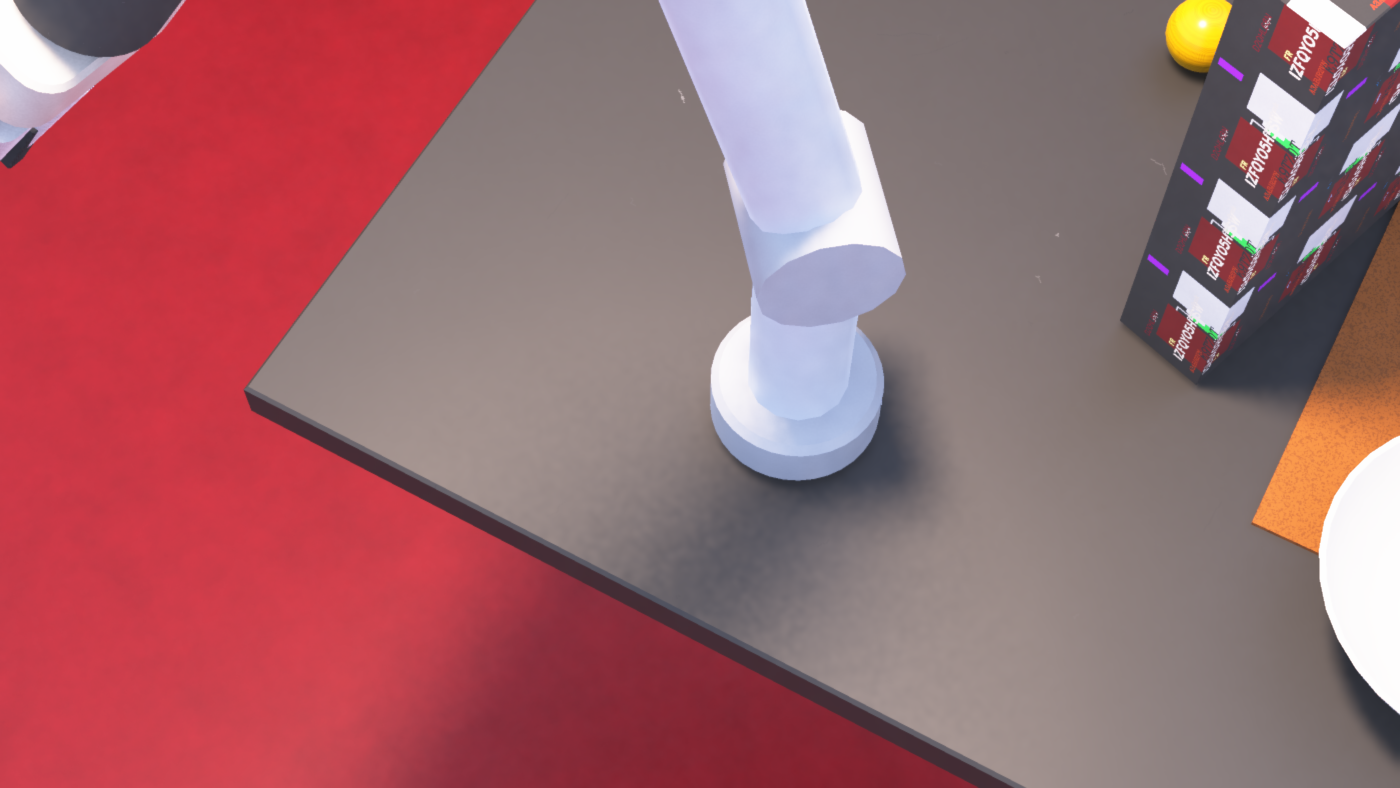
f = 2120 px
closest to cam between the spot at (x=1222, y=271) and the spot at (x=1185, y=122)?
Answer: The spot at (x=1222, y=271).
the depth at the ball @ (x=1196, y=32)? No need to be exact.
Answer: ~1.18 metres.
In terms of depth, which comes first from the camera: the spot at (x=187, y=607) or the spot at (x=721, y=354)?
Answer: The spot at (x=721, y=354).
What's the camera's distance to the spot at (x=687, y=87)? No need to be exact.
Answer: ~1.20 metres.
